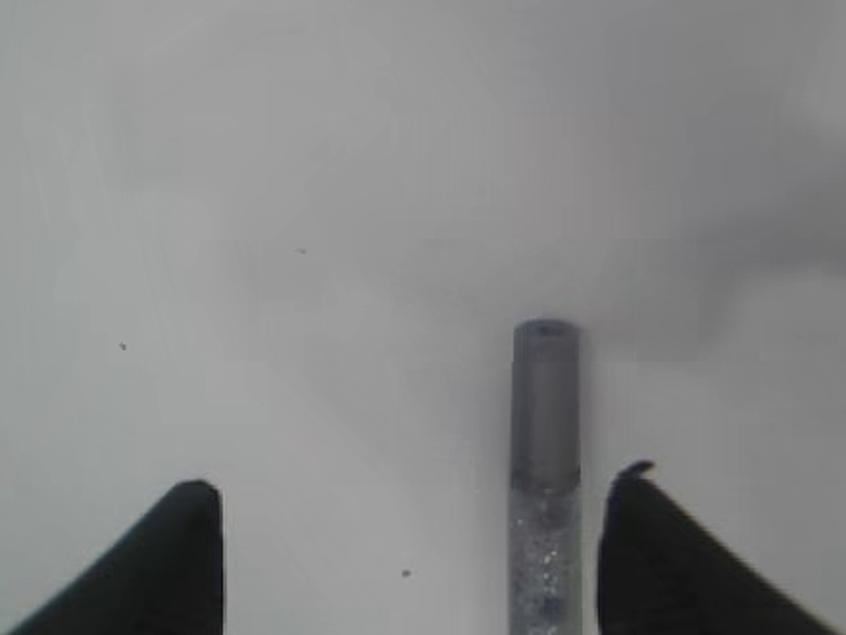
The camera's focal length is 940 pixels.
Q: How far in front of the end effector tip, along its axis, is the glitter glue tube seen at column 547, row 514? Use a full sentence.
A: Measured along the approach axis, the fingertips are short of the glitter glue tube seen at column 547, row 514 by 5.8cm.
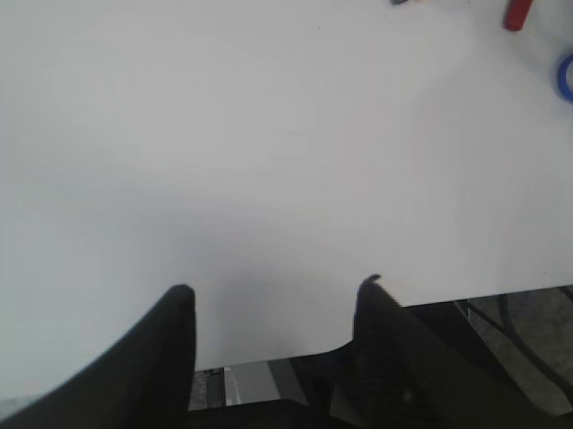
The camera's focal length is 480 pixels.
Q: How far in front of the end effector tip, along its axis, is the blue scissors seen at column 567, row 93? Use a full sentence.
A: Measured along the approach axis, the fingertips are short of the blue scissors seen at column 567, row 93 by 25.6cm.
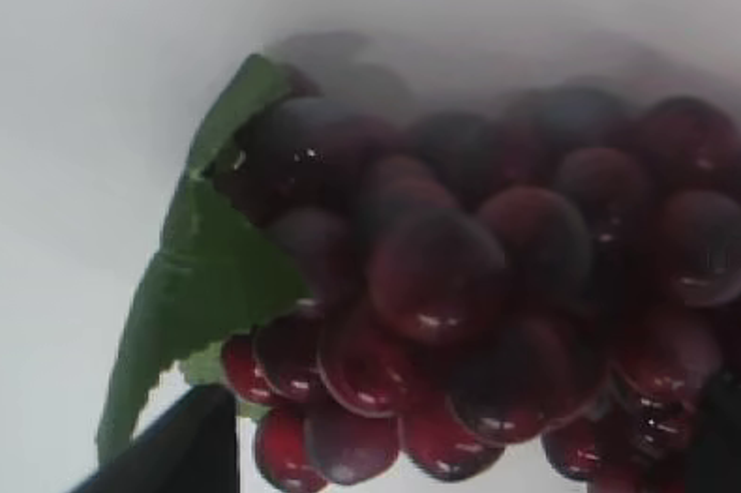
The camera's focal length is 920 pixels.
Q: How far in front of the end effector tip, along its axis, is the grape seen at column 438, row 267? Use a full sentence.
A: Measured along the approach axis, the fingertips are short of the grape seen at column 438, row 267 by 0.5cm.
